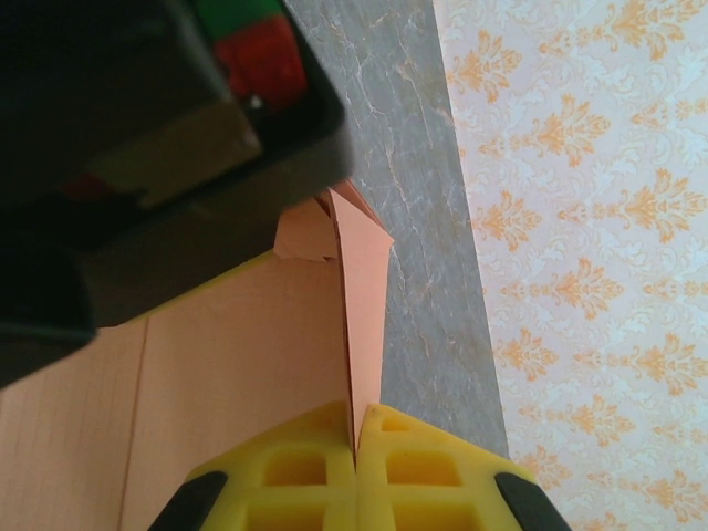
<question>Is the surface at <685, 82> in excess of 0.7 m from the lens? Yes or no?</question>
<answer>no</answer>
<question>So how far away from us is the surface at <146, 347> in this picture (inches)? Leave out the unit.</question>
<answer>6.4</answer>
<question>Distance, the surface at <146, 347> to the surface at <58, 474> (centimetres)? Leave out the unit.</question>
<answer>4.6</answer>
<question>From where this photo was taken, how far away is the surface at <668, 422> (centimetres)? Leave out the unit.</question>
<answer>39.7</answer>
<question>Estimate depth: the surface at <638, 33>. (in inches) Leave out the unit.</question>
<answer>12.6</answer>
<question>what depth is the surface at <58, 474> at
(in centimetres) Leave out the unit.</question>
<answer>13.7</answer>
